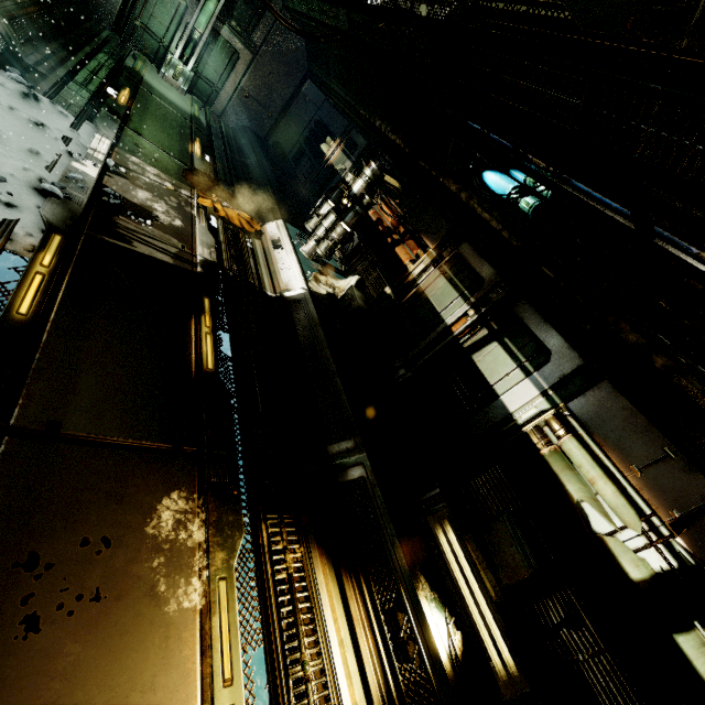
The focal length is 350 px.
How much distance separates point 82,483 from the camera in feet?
8.46

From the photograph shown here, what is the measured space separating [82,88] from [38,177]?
4.26 metres

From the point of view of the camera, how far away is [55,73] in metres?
6.55

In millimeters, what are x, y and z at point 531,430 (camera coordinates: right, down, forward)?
(2521, 1094, 4965)

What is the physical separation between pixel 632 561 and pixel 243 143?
1455 centimetres

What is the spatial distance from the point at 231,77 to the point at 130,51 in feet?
10.1

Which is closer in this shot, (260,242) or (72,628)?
(72,628)

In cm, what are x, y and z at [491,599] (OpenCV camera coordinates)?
(144, 256, 365)

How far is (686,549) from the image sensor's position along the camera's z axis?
3586 millimetres

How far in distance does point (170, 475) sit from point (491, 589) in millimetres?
3490

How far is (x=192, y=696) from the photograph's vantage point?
2.23 m

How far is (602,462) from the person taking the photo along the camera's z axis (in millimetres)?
4340

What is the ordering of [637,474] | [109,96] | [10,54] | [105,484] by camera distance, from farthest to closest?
[109,96] > [10,54] > [637,474] > [105,484]

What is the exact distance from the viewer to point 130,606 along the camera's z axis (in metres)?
2.31

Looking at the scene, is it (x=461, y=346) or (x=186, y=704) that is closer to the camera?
(x=186, y=704)

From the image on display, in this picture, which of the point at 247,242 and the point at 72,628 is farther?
the point at 247,242

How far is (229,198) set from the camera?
26.9ft

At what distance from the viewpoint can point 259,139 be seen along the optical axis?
1345cm

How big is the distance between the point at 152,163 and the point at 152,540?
7.00 metres

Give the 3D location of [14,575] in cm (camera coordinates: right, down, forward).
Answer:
(-196, 130, 205)

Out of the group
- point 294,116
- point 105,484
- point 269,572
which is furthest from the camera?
point 294,116

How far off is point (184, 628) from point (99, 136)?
739cm

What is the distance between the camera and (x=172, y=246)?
5.42m
